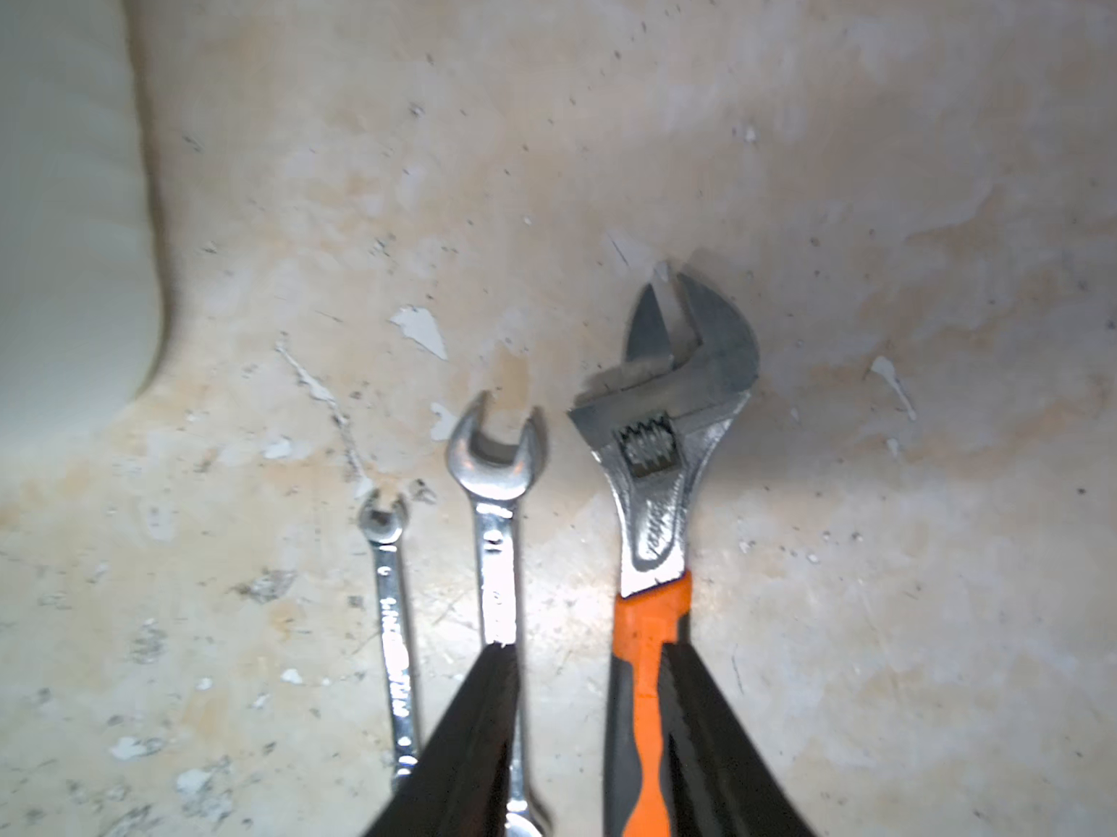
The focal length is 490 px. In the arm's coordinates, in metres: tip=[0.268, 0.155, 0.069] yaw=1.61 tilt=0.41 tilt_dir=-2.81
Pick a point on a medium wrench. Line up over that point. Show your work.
Medium wrench: at (497, 540)
Going straight down, the gripper lands at: (585, 551)
Offset right in the picture ≈ -0.029 m
Offset up in the picture ≈ 0.003 m
Picture right, in the arm's axes = (cos(yaw), sin(yaw)) = (cos(1.61), sin(1.61)) = (-0.039, 0.999)
Picture up, in the arm's axes = (-sin(yaw), cos(yaw)) = (-0.999, -0.039)
Move = offset right × picture right + offset up × picture up = -0.029 × (-0.039, 0.999) + 0.003 × (-0.999, -0.039) = (-0.002, -0.029) m
New position = tip + move = (0.268, 0.155) + (-0.002, -0.029) = (0.266, 0.126) m
Distance to move = √((-0.002)² + (-0.029)²) = 0.029 m
Lined up to begin with (within 0.02 m)? 0.029 ≥ 0.02, so no
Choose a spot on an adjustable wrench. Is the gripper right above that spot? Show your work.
Adjustable wrench: at (670, 449)
Going straight down, the gripper lands at: (585, 551)
Offset right in the picture ≈ 0.025 m
Offset up in the picture ≈ 0.032 m
Picture right, in the arm's axes = (cos(yaw), sin(yaw)) = (cos(1.61), sin(1.61)) = (-0.039, 0.999)
Picture up, in the arm's axes = (-sin(yaw), cos(yaw)) = (-0.999, -0.039)
Move = offset right × picture right + offset up × picture up = 0.025 × (-0.039, 0.999) + 0.032 × (-0.999, -0.039) = (-0.033, 0.024) m
New position = tip + move = (0.268, 0.155) + (-0.033, 0.024) = (0.235, 0.179) m
Distance to move = √((-0.033)² + 0.024²) = 0.041 m
Lined up (within 0.02 m)? 0.041 ≥ 0.02, so no
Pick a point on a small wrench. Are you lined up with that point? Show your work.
Small wrench: at (394, 609)
Going straight down, the gripper lands at: (585, 551)
Offset right in the picture ≈ -0.065 m
Offset up in the picture ≈ -0.021 m
Picture right, in the arm's axes = (cos(yaw), sin(yaw)) = (cos(1.61), sin(1.61)) = (-0.039, 0.999)
Picture up, in the arm's axes = (-sin(yaw), cos(yaw)) = (-0.999, -0.039)
Move = offset right × picture right + offset up × picture up = -0.065 × (-0.039, 0.999) + (-0.021) × (-0.999, -0.039) = (0.024, -0.064) m
New position = tip + move = (0.268, 0.155) + (0.024, -0.064) = (0.292, 0.091) m
Distance to move = √(0.024² + (-0.064)²) = 0.068 m
Lined up (within 0.02 m)? 0.068 ≥ 0.02, so no
